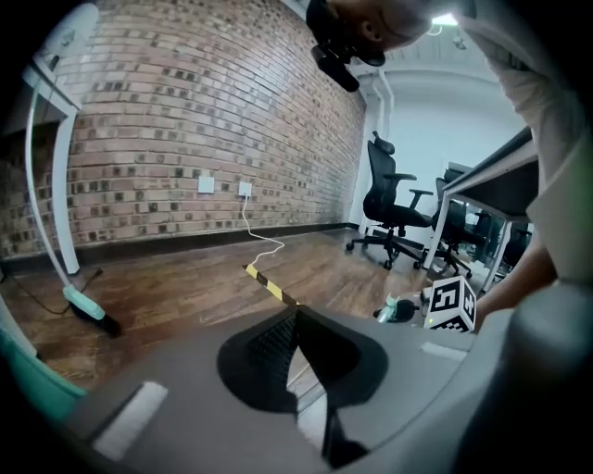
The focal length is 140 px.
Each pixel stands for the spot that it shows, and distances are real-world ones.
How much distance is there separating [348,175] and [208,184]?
1.886 meters

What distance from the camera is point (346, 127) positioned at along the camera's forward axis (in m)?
1.536

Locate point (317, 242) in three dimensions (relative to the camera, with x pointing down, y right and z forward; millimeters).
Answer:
(78, 194, 1263)

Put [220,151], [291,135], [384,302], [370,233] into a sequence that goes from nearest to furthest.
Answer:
[384,302] → [220,151] → [291,135] → [370,233]

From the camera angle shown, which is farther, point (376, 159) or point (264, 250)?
point (376, 159)

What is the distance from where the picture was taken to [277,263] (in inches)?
29.93

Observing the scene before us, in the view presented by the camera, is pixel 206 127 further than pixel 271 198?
No

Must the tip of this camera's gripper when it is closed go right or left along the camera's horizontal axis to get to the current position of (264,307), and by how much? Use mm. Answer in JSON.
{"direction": "left", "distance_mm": 117}

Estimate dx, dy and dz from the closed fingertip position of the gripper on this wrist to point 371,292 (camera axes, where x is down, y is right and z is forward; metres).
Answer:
(0.238, 0.363, 0.501)

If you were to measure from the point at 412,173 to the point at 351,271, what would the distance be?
1911 mm

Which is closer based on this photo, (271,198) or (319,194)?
(271,198)

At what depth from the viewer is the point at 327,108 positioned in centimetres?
118.4

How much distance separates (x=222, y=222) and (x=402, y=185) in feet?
7.572

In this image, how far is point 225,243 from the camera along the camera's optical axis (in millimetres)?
859

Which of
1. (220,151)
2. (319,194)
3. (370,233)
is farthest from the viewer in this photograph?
(370,233)

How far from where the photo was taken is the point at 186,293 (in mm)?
409

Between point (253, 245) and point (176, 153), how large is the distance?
716mm

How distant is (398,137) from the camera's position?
5.167 ft

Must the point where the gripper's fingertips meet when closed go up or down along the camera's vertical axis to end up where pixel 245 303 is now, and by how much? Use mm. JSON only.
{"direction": "down", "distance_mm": 192}

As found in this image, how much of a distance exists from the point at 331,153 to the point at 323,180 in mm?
354

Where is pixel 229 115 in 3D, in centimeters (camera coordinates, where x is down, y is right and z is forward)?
(-69.4, -39.1, 61.9)

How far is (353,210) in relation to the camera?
230.7 centimetres

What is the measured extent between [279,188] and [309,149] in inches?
19.99

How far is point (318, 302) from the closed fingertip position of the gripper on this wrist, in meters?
0.460

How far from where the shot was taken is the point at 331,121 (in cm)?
128.8

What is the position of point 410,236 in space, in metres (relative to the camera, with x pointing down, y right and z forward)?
(0.045, 1.724, 1.744)

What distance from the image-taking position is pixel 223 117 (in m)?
0.602
